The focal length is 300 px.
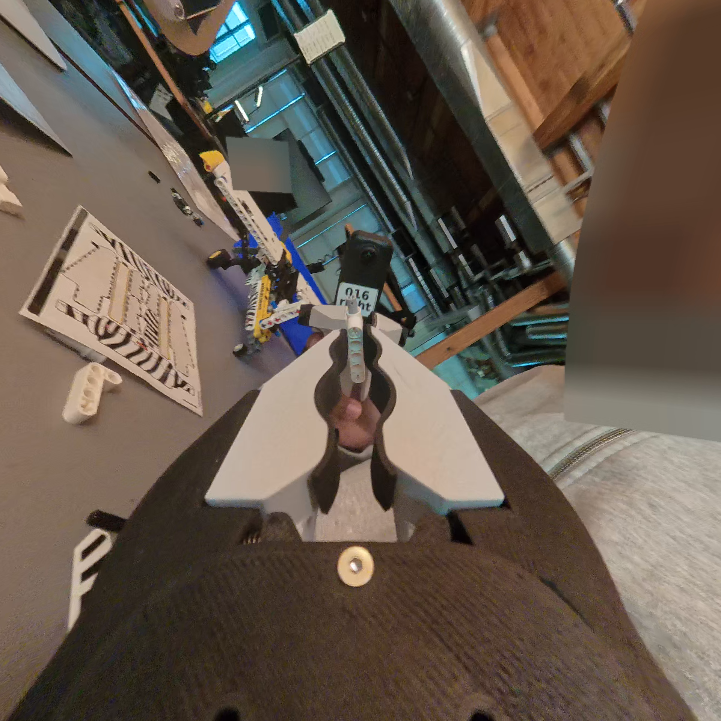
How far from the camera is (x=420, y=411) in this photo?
0.285ft

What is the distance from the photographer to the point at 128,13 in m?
1.70

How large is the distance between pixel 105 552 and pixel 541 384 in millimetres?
353

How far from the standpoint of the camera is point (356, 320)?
0.14 meters

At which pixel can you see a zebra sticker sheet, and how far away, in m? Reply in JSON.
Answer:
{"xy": [117, 312], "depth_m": 0.184}

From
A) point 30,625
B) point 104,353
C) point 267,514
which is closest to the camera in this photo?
point 267,514

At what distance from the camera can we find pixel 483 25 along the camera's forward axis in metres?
2.75

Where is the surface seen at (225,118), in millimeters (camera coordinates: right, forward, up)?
(-1385, 3111, 2493)

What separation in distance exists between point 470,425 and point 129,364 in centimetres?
17.9

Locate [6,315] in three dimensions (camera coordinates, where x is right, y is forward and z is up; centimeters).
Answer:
(-14.7, 12.6, 1.9)

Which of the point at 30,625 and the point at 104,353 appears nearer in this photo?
the point at 30,625

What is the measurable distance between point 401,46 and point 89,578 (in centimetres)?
530.4

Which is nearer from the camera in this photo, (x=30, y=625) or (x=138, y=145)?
(x=30, y=625)

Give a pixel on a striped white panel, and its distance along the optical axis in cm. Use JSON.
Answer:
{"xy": [86, 566], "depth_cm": 9.6}

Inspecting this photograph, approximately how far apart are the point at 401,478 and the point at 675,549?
6.96 inches

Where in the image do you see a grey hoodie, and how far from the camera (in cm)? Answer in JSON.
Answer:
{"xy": [624, 546], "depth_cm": 15.3}

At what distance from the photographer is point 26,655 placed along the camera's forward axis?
0.261ft

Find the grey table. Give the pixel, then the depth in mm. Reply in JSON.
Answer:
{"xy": [117, 448], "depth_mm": 137}

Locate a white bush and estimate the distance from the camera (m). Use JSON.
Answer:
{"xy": [354, 320], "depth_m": 0.142}

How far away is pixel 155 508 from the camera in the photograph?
62 millimetres

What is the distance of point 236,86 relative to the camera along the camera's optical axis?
4969 mm

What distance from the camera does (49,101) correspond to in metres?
0.27
